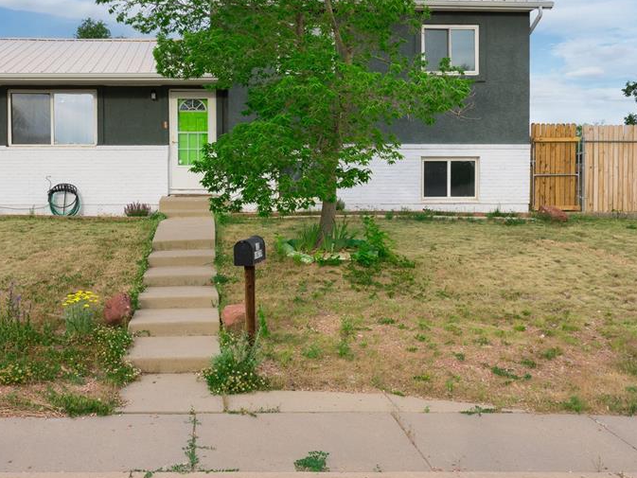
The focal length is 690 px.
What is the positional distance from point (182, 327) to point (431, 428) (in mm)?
3152

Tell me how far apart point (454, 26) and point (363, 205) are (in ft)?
15.0

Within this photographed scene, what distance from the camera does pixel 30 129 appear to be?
1541 cm

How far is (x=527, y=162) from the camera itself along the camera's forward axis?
16417 millimetres

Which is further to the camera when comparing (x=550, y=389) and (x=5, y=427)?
(x=550, y=389)

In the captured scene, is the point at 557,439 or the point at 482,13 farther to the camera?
the point at 482,13

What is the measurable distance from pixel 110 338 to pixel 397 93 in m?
4.67

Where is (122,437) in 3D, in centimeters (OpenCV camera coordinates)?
(-146, 148, 511)

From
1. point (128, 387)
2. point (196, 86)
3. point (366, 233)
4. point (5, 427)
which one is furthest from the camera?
point (196, 86)

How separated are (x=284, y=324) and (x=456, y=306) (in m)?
2.22

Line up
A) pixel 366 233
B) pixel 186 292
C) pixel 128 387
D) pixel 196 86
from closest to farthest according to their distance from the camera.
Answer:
pixel 128 387 → pixel 186 292 → pixel 366 233 → pixel 196 86

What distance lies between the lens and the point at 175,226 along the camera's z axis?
38.4ft

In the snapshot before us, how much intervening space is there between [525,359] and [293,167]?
3.89 meters

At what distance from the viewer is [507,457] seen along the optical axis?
5048 mm

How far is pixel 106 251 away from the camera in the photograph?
10251 mm

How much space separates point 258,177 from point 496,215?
838 centimetres

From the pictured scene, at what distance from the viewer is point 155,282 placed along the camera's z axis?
886cm

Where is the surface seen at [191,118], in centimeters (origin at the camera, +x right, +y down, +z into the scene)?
(-290, -275, 1558)

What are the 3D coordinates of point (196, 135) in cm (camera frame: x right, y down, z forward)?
(-279, -236, 1561)

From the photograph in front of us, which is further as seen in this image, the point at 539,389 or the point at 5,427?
the point at 539,389

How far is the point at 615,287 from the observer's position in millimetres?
9782

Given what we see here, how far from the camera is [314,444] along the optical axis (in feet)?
16.8

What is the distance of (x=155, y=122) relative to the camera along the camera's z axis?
15448 millimetres
